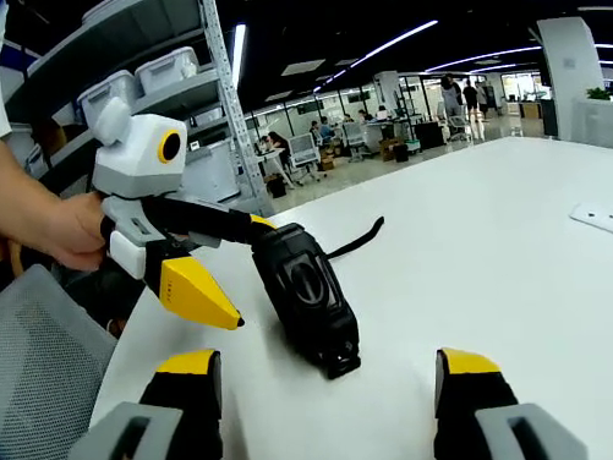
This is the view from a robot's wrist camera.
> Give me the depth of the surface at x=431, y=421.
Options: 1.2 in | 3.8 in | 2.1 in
3.8 in
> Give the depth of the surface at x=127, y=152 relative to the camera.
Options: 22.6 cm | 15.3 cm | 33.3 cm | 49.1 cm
15.3 cm
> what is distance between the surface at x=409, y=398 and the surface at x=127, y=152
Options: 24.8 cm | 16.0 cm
24.8 cm
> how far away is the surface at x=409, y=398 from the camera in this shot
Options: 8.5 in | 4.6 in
4.6 in
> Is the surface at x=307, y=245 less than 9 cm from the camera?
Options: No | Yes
No
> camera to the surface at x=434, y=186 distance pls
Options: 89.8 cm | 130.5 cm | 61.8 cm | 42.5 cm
42.5 cm
